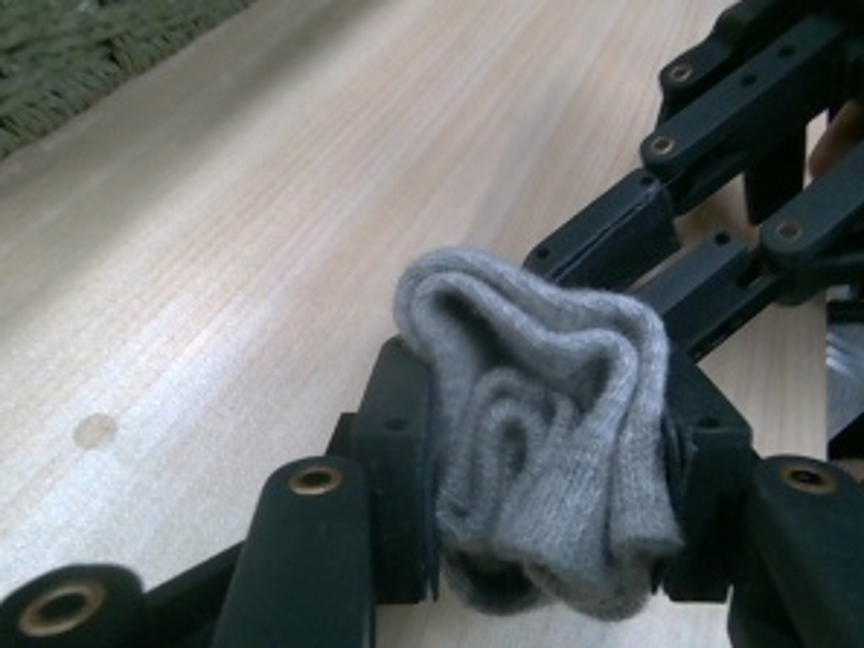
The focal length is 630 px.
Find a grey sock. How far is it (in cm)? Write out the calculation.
Pixel: (545, 353)
Endpoints: (528, 275), (548, 594)
Size in pixels = √((548 − 528)² + (594 − 275)²) = 320 px
Actual size ≈ 4.5 cm
Depth = focal length × actual size ÷ size in pixels = 630 × 4.5 ÷ 320 = 8.9 cm
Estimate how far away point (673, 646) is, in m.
0.12
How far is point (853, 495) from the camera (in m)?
0.07
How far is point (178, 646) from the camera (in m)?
0.06
